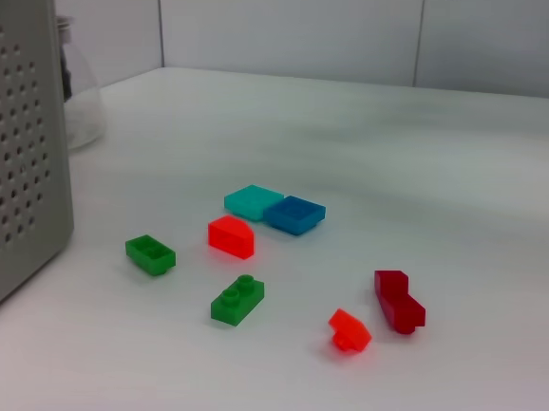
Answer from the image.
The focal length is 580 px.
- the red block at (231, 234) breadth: 2.2 centimetres
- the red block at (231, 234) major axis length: 3.2 centimetres
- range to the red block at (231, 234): 36.0 centimetres
